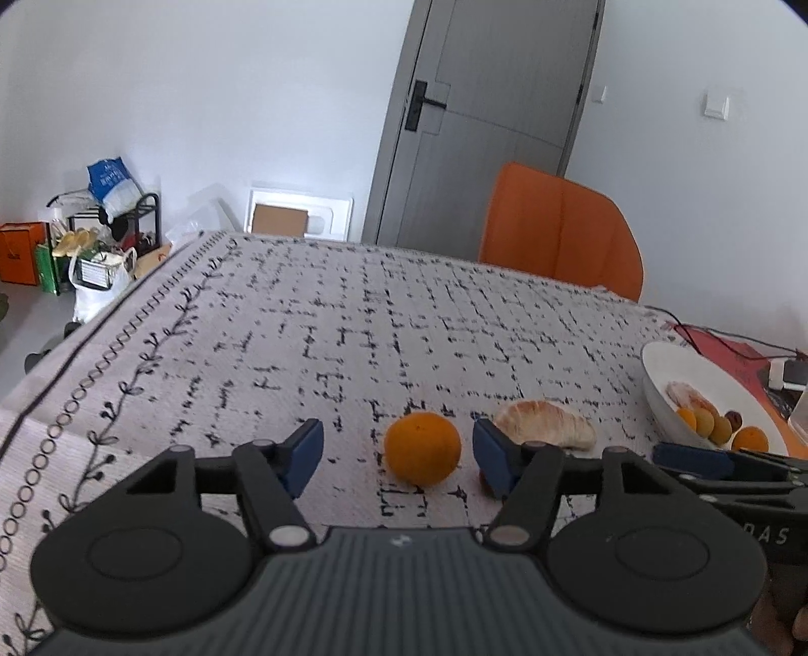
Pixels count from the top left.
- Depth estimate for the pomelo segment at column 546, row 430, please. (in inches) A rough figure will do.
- It's about 9 in away.
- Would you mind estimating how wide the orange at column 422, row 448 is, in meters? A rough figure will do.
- 0.04 m wide.
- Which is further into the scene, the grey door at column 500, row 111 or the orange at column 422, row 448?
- The grey door, I'd say.
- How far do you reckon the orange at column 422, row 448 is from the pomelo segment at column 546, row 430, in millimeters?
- Straight line: 93 mm.
